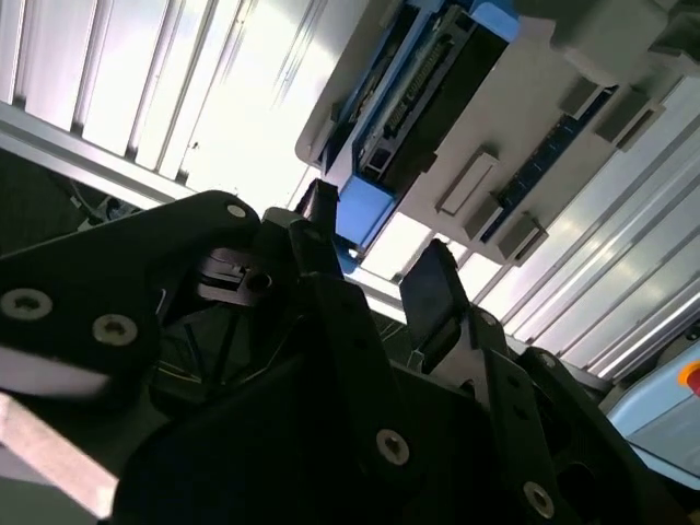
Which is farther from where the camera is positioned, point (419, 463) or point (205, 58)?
point (205, 58)

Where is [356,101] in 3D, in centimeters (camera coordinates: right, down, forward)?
(0.5, -9.9, 27.0)

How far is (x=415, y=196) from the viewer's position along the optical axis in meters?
0.34

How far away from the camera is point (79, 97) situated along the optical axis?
1.004 ft

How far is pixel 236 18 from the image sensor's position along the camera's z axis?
279 mm

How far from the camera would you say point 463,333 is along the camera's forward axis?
11.8cm

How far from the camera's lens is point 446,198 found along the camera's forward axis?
1.086 ft

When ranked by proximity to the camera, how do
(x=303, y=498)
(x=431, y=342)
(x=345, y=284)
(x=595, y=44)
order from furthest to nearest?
(x=595, y=44), (x=431, y=342), (x=345, y=284), (x=303, y=498)

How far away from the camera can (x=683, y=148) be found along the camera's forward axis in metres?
0.33

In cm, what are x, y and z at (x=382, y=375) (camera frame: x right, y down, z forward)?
(0.6, 2.1, 7.8)

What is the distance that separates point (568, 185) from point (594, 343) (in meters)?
0.19

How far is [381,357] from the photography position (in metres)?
0.08

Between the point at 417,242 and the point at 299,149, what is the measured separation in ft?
0.42

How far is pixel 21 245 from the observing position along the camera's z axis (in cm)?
131.2

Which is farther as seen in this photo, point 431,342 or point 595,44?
point 595,44

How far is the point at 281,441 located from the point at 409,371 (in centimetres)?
3.5

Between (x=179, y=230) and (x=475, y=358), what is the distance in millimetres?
74

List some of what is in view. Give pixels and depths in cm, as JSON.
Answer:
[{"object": "disk", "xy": [368, 208], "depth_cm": 17.6}, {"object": "fixture", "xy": [515, 119], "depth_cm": 30.6}]
